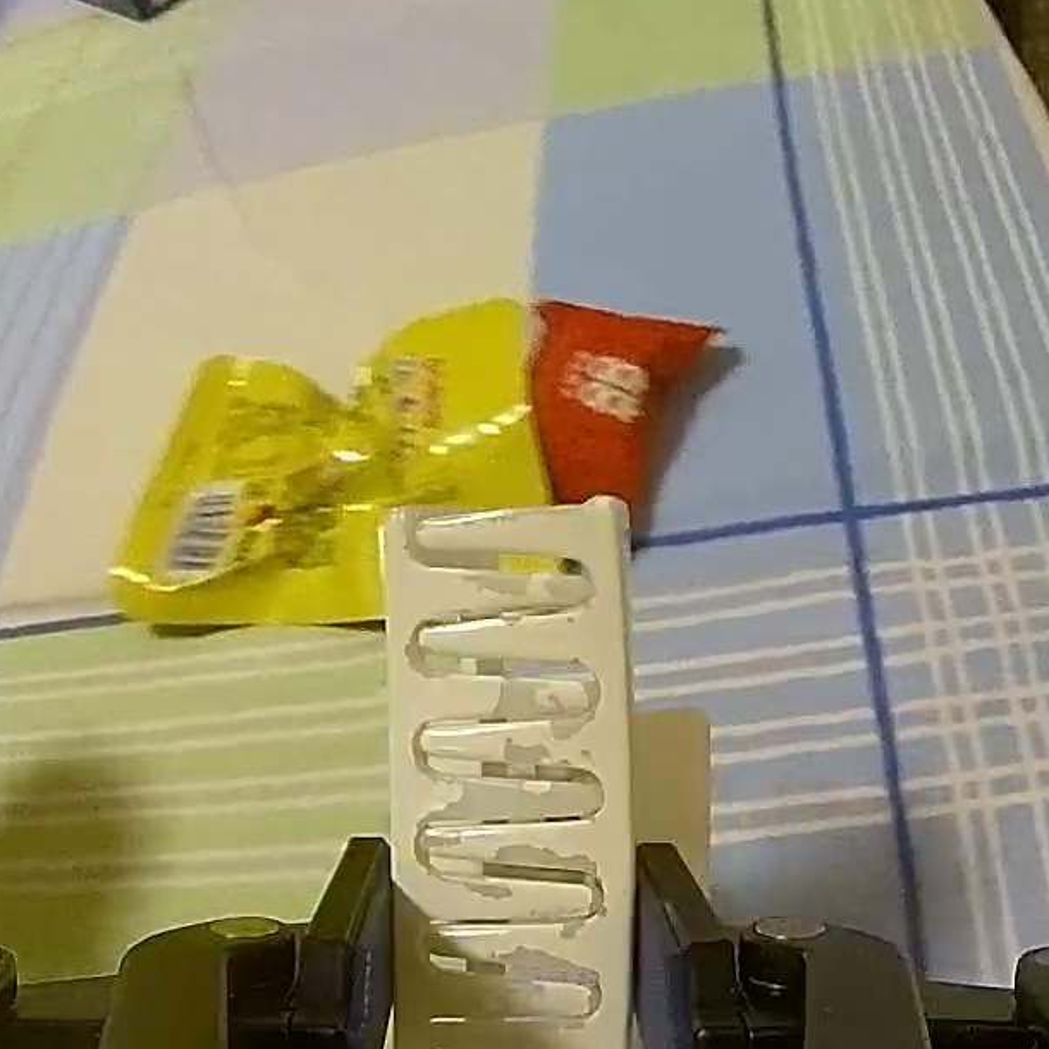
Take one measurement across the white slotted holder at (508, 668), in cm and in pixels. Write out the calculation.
Actual span ≈ 2.4 cm
Edge pixels: (395, 861), (632, 856)
Apparent span = √((632 − 395)² + (861 − 856)²) = 237 px
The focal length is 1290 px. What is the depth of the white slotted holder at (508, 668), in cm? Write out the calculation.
Depth = focal length × actual span / apparent span = 1290 × 2.4 / 237 = 13.1 cm
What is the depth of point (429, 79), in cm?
42.7
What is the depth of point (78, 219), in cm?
43.4
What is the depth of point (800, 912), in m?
0.230
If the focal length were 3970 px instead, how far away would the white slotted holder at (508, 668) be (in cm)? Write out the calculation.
Depth = focal length × actual span / apparent span = 3970 × 2.4 / 237 = 40.2 cm
